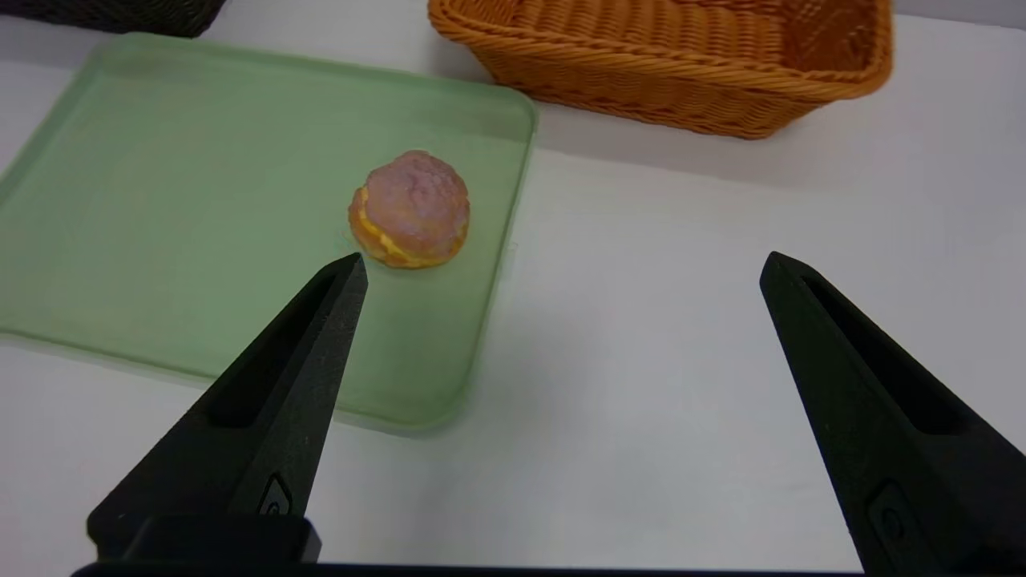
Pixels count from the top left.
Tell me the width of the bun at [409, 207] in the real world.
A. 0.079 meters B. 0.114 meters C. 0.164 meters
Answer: A
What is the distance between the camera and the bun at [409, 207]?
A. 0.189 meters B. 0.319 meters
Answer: B
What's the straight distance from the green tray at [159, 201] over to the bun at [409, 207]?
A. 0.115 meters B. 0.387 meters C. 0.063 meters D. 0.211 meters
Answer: D
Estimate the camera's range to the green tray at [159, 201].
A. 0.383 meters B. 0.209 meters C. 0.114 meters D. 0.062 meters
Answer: A
